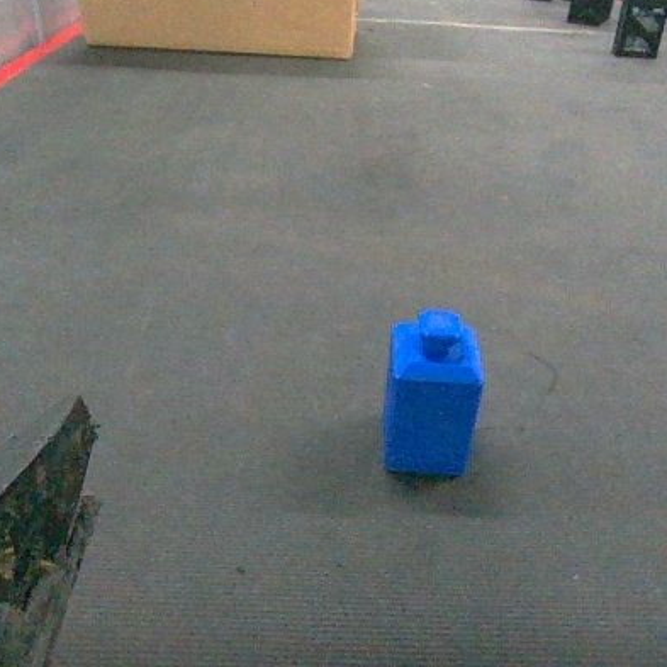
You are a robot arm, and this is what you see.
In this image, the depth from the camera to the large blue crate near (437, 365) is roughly 34 centimeters.
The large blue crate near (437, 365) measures 5 centimeters across.
